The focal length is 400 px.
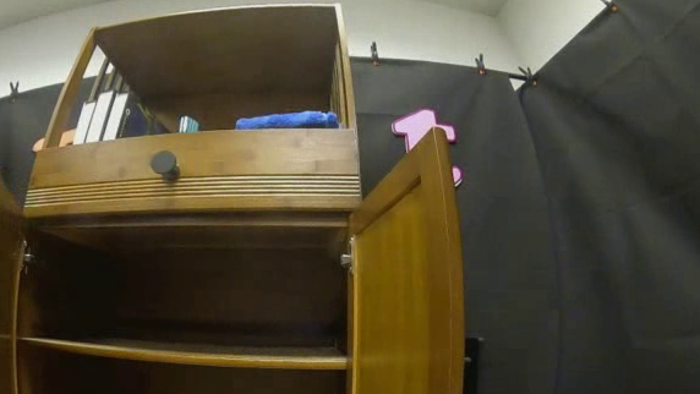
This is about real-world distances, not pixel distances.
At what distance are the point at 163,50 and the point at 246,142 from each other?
571 mm

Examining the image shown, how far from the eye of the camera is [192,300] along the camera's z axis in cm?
85.8

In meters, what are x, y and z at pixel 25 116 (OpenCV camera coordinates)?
(-1.119, -0.406, 1.033)

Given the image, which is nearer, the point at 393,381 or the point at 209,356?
the point at 393,381

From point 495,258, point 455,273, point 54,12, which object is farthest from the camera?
point 54,12

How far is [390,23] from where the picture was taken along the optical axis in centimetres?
223.1

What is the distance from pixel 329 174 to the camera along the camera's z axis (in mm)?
606

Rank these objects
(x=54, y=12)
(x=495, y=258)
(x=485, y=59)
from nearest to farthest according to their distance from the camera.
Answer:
(x=495, y=258) → (x=485, y=59) → (x=54, y=12)

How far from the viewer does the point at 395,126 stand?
122.7 centimetres

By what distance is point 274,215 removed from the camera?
58.1 cm

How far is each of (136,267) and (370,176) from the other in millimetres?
715

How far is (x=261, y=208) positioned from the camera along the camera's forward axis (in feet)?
1.87

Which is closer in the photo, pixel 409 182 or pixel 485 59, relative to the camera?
pixel 409 182

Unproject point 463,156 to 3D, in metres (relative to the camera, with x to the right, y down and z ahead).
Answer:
(0.363, -0.158, 1.221)

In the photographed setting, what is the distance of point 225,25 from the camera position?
884mm

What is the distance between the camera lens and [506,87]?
1.38m

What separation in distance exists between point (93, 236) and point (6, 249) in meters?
0.19

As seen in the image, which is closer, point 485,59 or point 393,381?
point 393,381

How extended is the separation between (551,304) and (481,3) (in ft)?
7.77

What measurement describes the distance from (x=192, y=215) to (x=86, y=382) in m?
0.53

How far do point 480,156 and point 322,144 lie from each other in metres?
0.76

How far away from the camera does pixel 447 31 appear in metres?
2.28

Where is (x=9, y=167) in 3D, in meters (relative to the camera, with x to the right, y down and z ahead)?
(-1.091, -0.183, 0.935)
